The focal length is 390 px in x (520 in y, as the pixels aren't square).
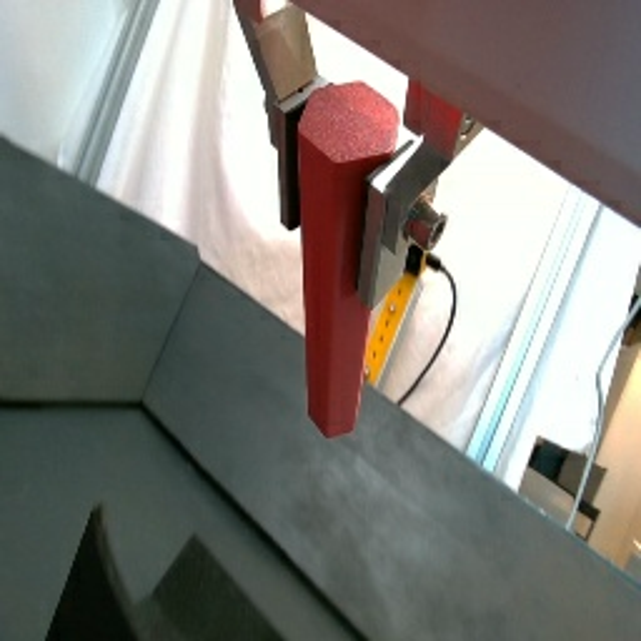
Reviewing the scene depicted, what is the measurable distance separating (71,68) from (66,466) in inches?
33.11

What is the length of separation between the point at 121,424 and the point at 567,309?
56.6 cm

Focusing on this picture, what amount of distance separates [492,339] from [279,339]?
302 millimetres

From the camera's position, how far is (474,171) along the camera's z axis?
0.598 meters

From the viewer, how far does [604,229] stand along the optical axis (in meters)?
0.511

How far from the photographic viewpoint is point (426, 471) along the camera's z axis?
17.69 inches

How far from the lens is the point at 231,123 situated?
0.766m

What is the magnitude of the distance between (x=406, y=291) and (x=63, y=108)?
86.4 centimetres

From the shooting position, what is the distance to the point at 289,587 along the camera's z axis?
1.209 ft

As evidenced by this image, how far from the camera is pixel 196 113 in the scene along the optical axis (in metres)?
0.829

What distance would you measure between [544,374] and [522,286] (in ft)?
0.316

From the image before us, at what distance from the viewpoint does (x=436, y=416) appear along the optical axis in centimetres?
56.9

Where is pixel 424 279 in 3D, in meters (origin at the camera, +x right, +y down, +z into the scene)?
(0.173, -0.051, 0.608)

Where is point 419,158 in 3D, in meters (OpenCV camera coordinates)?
(0.028, -0.033, 0.104)

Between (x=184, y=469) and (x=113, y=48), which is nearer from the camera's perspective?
(x=184, y=469)

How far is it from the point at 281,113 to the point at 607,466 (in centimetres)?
445.3

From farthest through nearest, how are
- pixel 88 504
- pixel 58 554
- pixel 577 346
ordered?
1. pixel 577 346
2. pixel 88 504
3. pixel 58 554

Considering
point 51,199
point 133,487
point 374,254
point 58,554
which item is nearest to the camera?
point 374,254

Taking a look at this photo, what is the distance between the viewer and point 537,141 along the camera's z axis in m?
0.063

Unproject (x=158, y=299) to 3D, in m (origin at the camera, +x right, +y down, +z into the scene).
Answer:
(-0.216, -0.025, 0.548)

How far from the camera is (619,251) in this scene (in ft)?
1.658

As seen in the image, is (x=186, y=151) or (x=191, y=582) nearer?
(x=191, y=582)
